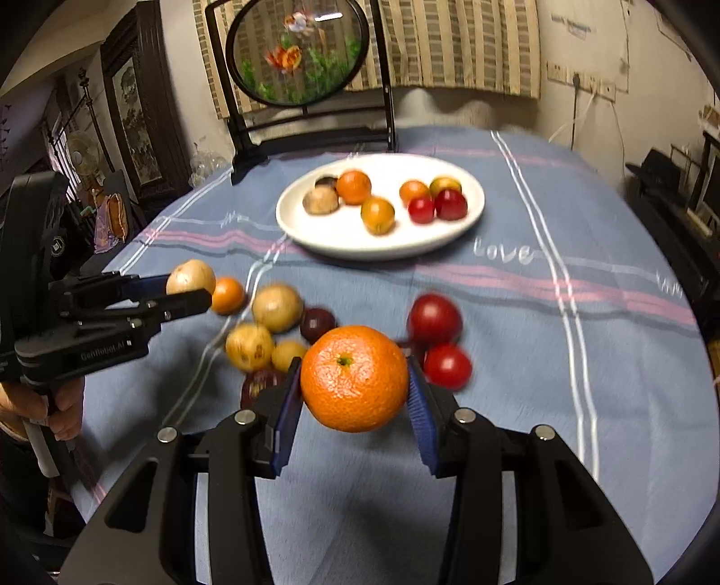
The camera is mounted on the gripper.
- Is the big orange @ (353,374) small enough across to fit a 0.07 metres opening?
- Yep.
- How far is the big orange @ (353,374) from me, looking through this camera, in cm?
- 9.6 centimetres.
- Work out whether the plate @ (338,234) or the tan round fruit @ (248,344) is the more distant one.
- The plate.
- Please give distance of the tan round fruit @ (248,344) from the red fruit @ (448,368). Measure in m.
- 0.141 metres.
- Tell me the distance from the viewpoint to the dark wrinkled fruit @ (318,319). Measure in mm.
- 210 millimetres.
